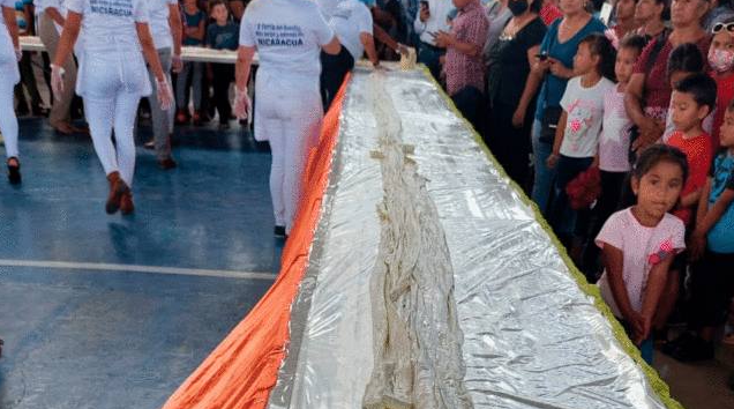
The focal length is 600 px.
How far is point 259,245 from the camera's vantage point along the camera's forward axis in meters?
3.38

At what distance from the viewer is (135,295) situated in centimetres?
276

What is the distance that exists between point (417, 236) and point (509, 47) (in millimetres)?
2483

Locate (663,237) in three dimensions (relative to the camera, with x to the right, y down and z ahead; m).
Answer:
(0.96, 0.11, 1.87)

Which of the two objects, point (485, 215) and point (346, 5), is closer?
point (485, 215)

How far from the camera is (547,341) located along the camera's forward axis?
114 centimetres

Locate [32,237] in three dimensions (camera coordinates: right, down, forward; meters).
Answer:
(-1.80, 0.18, 3.35)

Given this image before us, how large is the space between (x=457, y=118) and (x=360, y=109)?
0.53m

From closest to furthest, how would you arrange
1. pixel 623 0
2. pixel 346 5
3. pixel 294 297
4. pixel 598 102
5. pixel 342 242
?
pixel 294 297 → pixel 342 242 → pixel 598 102 → pixel 623 0 → pixel 346 5

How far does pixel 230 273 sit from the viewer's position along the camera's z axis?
3.01 meters

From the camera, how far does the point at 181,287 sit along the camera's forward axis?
2853 millimetres

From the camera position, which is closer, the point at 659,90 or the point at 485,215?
the point at 485,215

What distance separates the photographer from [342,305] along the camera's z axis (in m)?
1.25

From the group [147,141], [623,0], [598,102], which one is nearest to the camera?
[598,102]

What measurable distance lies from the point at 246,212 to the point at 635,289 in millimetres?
2557

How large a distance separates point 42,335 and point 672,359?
249cm

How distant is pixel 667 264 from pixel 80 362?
2068 millimetres

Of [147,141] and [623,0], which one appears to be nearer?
[623,0]

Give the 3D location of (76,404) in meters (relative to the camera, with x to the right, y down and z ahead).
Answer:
(-0.94, 0.65, 2.01)

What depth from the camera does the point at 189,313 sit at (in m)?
2.61

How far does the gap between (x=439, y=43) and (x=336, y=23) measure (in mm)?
1053

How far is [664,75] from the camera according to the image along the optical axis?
8.29 ft

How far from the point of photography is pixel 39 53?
6498 millimetres
